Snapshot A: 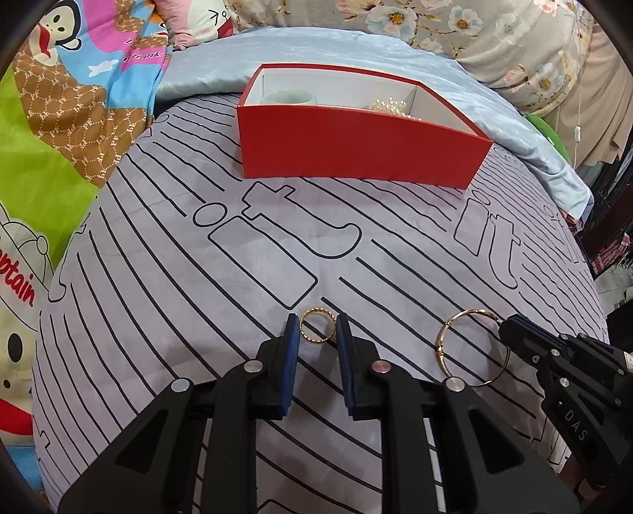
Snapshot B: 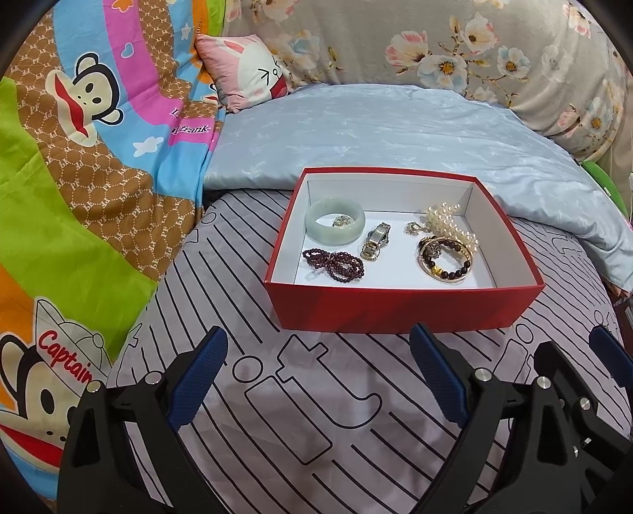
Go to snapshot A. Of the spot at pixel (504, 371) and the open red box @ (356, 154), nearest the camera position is the spot at pixel (504, 371).
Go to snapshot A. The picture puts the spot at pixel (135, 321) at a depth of twelve centimetres.
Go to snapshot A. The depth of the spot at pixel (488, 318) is fifteen centimetres.
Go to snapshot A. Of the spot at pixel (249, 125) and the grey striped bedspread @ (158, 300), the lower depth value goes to the grey striped bedspread @ (158, 300).
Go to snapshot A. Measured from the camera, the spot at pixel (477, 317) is fifteen centimetres away.
